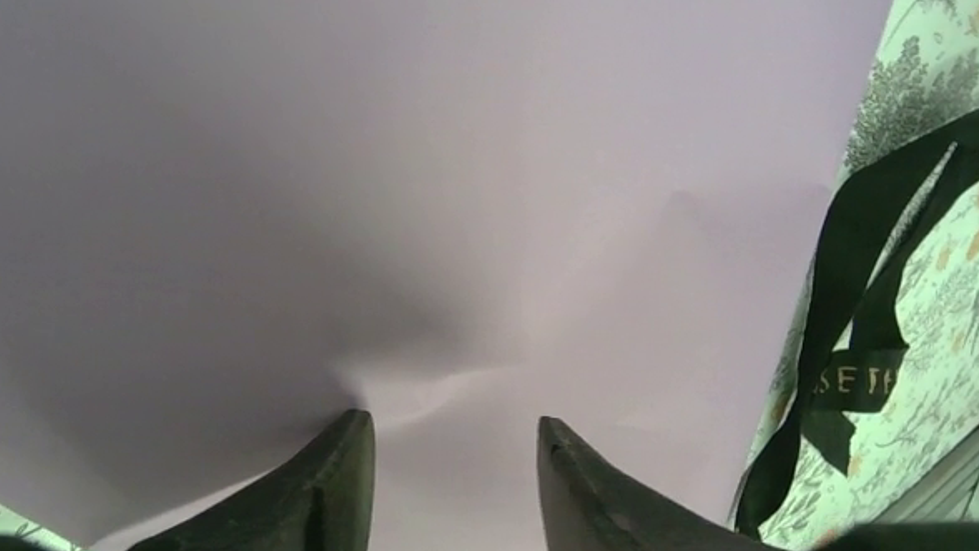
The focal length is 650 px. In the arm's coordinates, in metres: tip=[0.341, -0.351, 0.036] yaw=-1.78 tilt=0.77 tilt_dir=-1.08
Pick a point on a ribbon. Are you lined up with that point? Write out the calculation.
Ribbon: at (854, 312)
Spot straight below the gripper: (407, 394)
Offset right in the image ≈ 0.222 m
Offset up in the image ≈ -0.024 m, after correcting for the viewing angle (in raw pixels, the point is above the landing spot)
Image right, in the arm's axes = (cos(yaw), sin(yaw)) = (cos(-1.78), sin(-1.78)) = (-0.208, -0.978)
Image up, in the arm's axes = (-sin(yaw), cos(yaw)) = (0.978, -0.208)
Move = offset right * image right + offset up * image up = 0.222 * (-0.208, -0.978) + (-0.024) * (0.978, -0.208) = (-0.070, -0.212) m
New position = tip + move = (0.341, -0.351) + (-0.070, -0.212) = (0.271, -0.563) m
Distance to move = sqrt((-0.070)^2 + (-0.212)^2) = 0.223 m
Lined up (within 0.02 m)? 0.223 >= 0.02, so no
